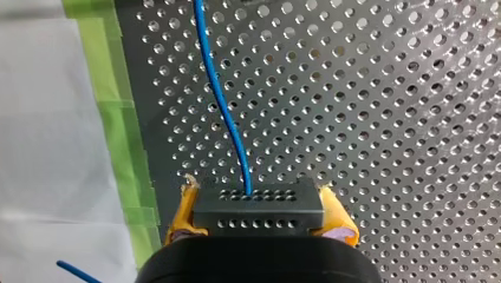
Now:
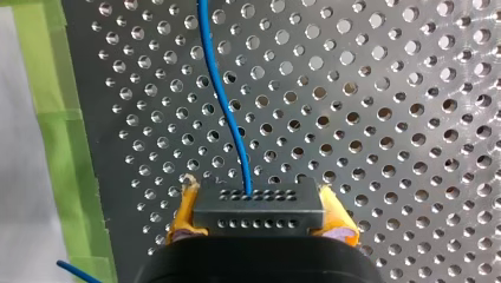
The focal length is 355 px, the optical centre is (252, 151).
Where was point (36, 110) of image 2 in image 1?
[96, 98]
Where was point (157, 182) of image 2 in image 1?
[191, 156]
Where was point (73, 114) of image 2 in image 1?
[127, 103]
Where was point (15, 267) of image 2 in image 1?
[78, 212]
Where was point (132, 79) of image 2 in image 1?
[174, 81]
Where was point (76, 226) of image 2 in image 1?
[128, 185]
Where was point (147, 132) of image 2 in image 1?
[184, 120]
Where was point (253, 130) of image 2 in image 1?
[266, 122]
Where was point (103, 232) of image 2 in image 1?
[149, 190]
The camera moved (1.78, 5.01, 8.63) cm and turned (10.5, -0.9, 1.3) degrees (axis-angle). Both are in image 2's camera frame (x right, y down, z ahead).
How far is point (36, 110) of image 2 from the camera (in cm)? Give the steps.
In image 1: (96, 98)
Lens distortion: small
Without the rotation = (96, 98) rotated by (-10.5, 0.9, -1.3) degrees = (104, 167)
Parallax in x = 104 − 36 = 68 px
Pixels from centre = 104 − 252 = -148 px
Depth = (focal length × move right − pixels from centre × move ahead) / parallax = (355 × 1.78 − (-148) × 8.63) / 68 = (631.9 − (-1277.24)) / 68 = 1909.14 / 68 = 28.1 cm
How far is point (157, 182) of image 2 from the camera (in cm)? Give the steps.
In image 1: (191, 156)
Lens distortion: small
Without the rotation = (191, 156) rotated by (-10.5, 0.9, -1.3) degrees = (196, 223)
Parallax in y = 223 − 182 = 41 px
Pixels from centre = 223 − 151 = 72 px
Depth = (focal length × move down − pixels from centre × move ahead) / parallax = (355 × 5.01 − 72 × 8.63) / 41 = (1778.55 − 621.36) / 41 = 1157.19 / 41 = 28.2 cm
